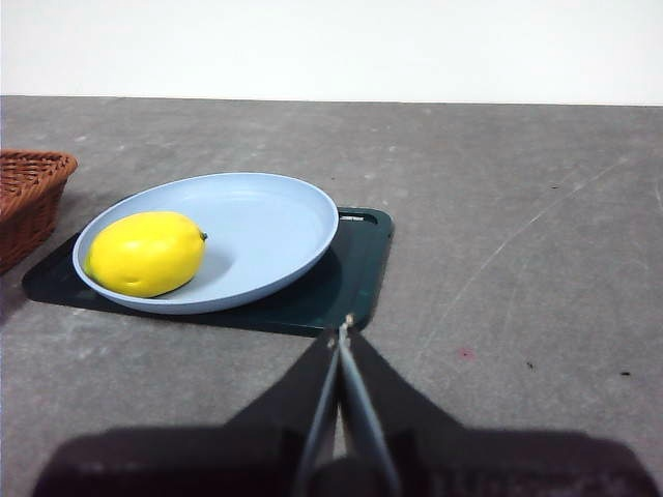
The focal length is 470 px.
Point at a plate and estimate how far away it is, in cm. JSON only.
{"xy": [270, 225], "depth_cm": 40.0}
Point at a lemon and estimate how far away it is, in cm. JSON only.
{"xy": [146, 254], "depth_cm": 30.1}
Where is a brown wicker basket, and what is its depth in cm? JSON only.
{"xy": [22, 171], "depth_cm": 42.5}
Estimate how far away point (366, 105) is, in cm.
72.3
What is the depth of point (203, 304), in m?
0.298
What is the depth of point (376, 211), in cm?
42.1
